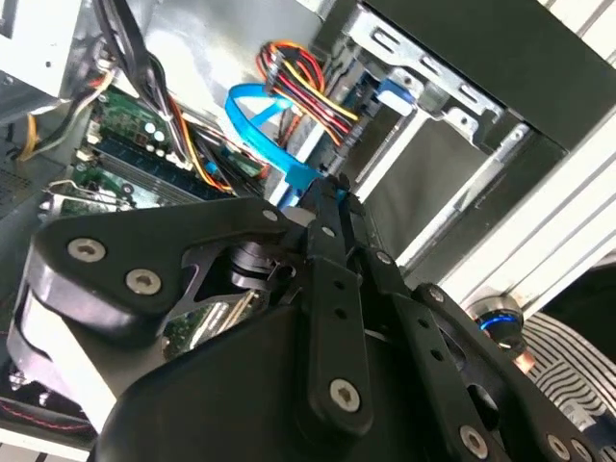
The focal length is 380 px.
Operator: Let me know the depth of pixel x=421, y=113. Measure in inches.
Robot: Roughly 7.3 inches.
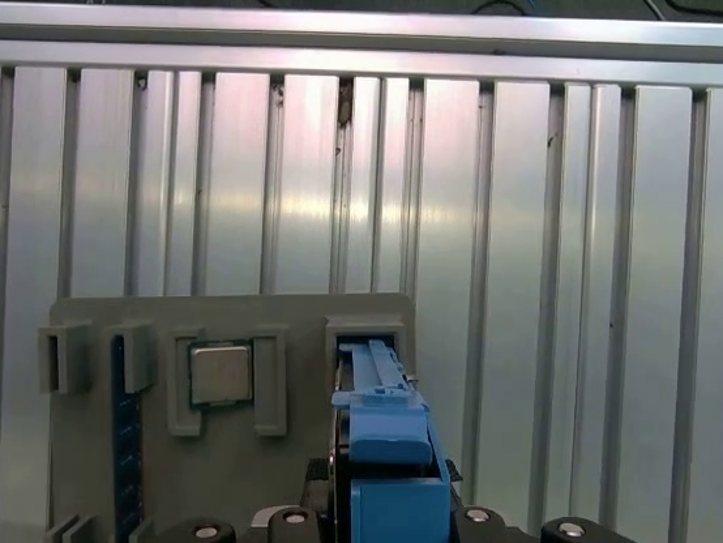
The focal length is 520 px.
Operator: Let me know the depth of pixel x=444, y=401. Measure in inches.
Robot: Roughly 11.6 inches.
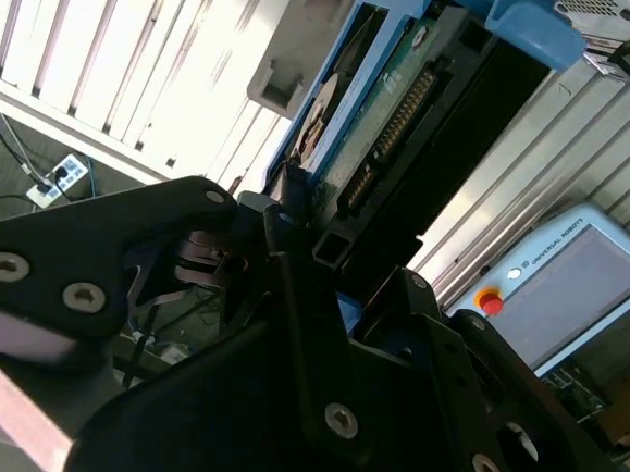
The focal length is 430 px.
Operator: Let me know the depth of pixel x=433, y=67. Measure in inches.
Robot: Roughly 4.0 inches.
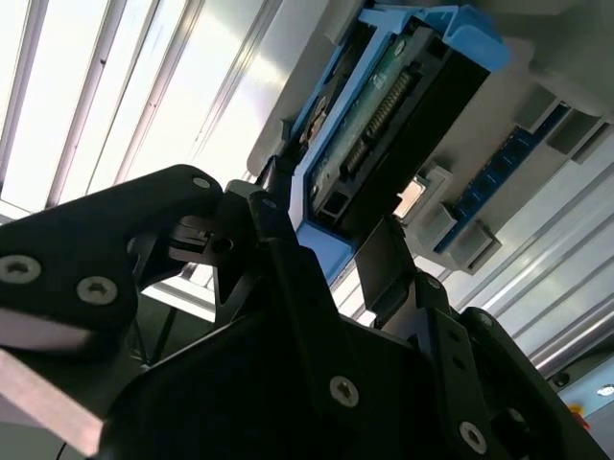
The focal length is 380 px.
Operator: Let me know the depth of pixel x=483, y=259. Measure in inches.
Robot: Roughly 11.8 inches.
